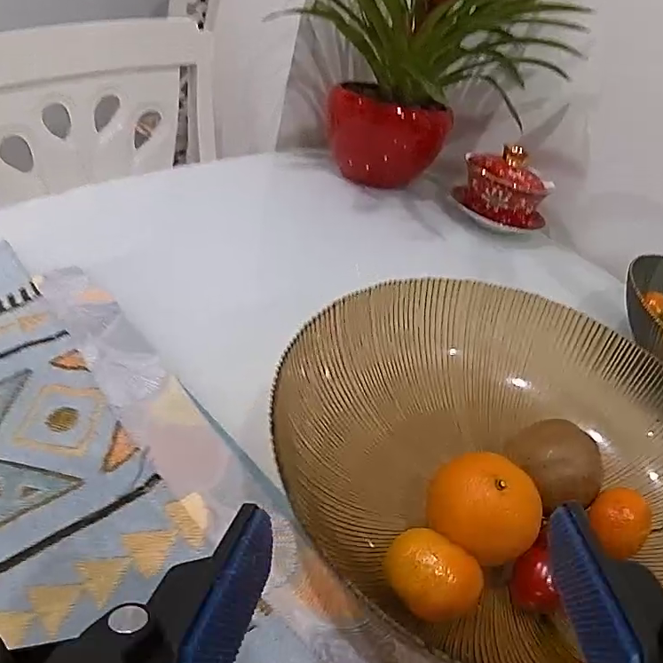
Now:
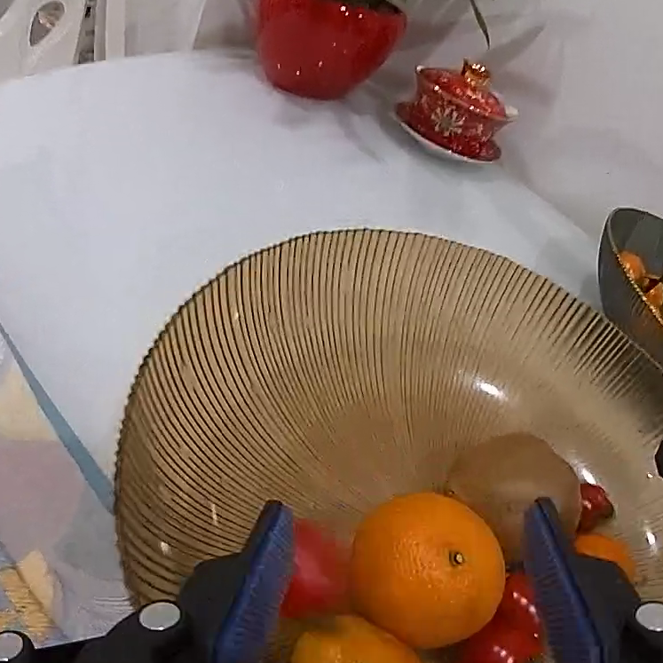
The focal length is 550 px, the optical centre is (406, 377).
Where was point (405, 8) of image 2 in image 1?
[450, 105]
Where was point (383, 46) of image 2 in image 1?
[436, 140]
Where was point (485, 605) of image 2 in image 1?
[527, 529]
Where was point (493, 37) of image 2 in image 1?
[525, 123]
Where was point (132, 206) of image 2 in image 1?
[247, 276]
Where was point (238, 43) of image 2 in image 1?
[314, 144]
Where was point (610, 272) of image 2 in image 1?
[634, 306]
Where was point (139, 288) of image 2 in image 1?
[261, 332]
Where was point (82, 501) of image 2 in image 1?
[228, 463]
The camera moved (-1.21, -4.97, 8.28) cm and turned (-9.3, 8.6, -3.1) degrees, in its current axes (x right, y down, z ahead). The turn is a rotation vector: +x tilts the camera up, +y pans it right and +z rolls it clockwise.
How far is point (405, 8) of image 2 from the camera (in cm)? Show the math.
Same point in image 1: (450, 105)
Lens distortion: too large to triangulate
Depth ≈ 53.9 cm
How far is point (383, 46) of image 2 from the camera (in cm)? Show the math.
Same point in image 1: (436, 140)
Lens distortion: too large to triangulate
Depth ≈ 47.4 cm
